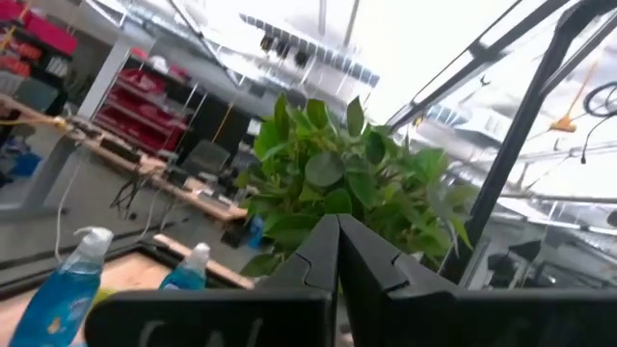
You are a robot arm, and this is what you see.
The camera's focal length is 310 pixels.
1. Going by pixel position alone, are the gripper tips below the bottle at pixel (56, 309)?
no
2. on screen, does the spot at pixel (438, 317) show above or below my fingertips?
below
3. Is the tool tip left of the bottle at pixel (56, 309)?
no
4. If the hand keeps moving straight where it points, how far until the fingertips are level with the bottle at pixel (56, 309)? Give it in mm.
199 mm
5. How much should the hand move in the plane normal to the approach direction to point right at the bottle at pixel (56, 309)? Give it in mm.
320 mm left and 224 mm down
